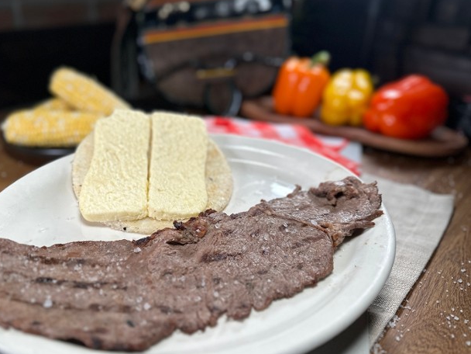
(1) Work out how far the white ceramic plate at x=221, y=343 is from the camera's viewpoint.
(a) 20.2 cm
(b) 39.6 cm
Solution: (b)
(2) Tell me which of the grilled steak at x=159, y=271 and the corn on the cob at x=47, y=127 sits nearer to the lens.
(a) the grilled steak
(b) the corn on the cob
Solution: (a)
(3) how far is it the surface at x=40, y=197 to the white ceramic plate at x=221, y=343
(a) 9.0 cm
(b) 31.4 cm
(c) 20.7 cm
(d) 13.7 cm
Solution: (c)
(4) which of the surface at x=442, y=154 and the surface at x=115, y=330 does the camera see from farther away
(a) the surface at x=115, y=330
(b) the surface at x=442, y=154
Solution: (b)
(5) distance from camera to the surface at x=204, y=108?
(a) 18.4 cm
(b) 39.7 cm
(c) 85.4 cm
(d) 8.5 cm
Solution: (c)
